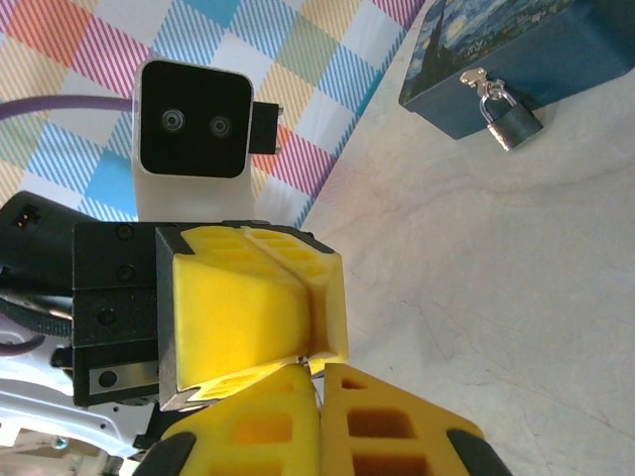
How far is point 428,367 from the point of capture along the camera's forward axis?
316 millimetres

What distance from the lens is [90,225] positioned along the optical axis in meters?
0.136

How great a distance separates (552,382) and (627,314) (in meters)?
0.055

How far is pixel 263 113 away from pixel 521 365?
220 millimetres

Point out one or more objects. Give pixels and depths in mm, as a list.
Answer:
- padlock (507,124): 318 mm
- blue painted tin (519,45): 276 mm
- key (303,360): 87 mm

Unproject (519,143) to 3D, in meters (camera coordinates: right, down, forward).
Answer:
(0.169, -0.079, 0.330)

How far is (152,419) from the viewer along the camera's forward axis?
418 millimetres

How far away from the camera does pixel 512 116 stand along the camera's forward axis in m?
0.314

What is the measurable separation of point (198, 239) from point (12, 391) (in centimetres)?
36.7

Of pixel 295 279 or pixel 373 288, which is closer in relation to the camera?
pixel 295 279

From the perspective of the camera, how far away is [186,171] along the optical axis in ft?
0.528

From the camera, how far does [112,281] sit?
0.139 meters

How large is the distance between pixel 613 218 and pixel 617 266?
0.032 meters

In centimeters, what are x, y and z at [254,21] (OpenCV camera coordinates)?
(-10.4, -35.5, 64.5)

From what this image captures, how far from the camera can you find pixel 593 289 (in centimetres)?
23.3

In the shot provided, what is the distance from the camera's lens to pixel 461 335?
0.302m

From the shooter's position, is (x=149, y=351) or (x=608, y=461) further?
(x=608, y=461)
